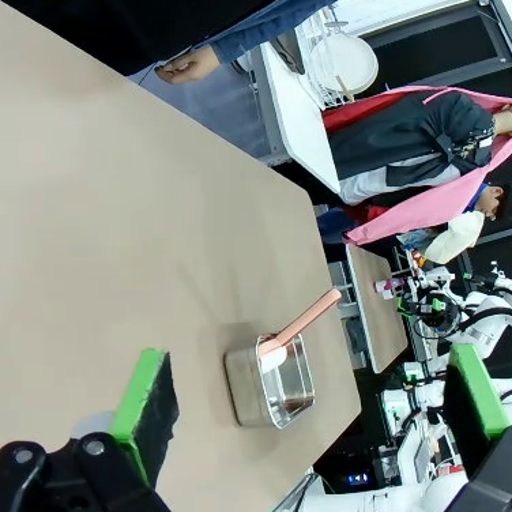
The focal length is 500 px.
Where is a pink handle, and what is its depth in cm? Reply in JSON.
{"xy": [334, 294], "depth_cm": 65.5}
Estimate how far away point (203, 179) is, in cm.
73.0
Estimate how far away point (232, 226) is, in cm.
78.0
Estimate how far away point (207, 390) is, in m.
0.571
